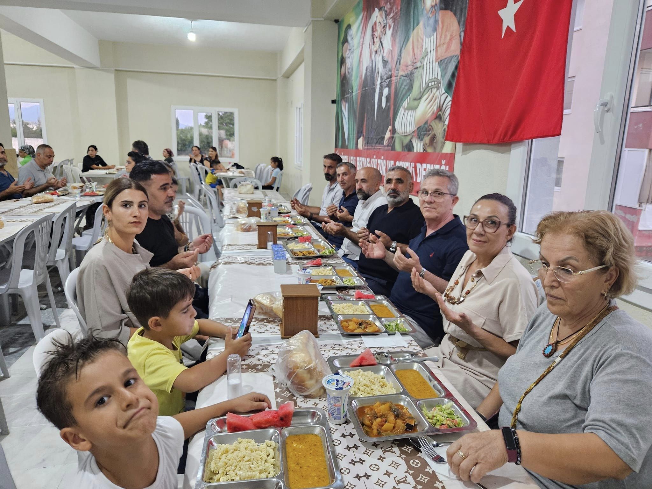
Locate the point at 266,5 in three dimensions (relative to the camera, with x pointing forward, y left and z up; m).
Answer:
(6.50, 0.95, 3.84)

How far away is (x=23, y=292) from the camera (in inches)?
113

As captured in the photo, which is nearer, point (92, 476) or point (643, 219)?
point (92, 476)

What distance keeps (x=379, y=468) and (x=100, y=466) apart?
0.64 metres

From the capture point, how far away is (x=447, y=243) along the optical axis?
2273 millimetres

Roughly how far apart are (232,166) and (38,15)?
15.9 feet

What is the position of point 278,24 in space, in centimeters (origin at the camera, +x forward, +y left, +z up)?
(714, 85, 388)

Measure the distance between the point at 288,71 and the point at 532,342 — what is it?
1065 centimetres

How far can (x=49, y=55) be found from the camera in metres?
10.7

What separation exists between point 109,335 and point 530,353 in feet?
5.36

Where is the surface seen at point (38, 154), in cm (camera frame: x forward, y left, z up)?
(539, 384, 120)

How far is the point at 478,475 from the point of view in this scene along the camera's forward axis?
92 cm

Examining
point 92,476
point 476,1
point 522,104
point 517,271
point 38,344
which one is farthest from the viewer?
point 476,1

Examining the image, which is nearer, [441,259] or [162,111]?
[441,259]

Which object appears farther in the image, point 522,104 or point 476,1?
point 476,1

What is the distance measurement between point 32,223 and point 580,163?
139 inches

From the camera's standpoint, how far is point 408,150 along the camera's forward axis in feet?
13.1

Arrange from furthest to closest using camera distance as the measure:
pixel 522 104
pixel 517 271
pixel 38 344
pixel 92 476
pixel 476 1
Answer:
pixel 476 1, pixel 522 104, pixel 517 271, pixel 38 344, pixel 92 476

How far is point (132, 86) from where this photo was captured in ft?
36.8

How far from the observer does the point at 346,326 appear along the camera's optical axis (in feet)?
5.61

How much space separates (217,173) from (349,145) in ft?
14.0

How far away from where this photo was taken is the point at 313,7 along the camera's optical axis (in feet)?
21.4

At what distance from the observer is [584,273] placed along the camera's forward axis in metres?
1.08
